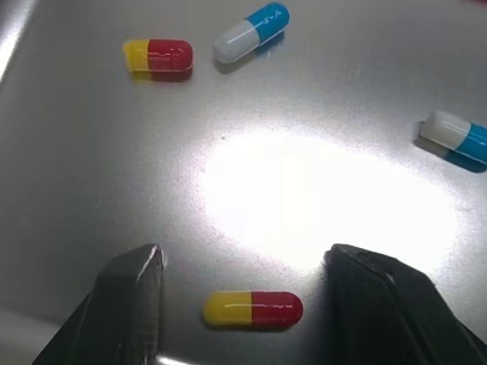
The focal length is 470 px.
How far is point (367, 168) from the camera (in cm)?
11.2
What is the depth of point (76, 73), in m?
0.122
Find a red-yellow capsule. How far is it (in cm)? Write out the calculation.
Position in the image: (252, 309)
Edges: (203, 311), (302, 311)
Apparent size = 302 - 203 = 99 px
Physical size: about 2.1 cm
Depth = focal length * physical size / apparent size = 470 * 2.1 / 99 = 10.0 cm
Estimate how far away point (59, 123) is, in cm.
11.9
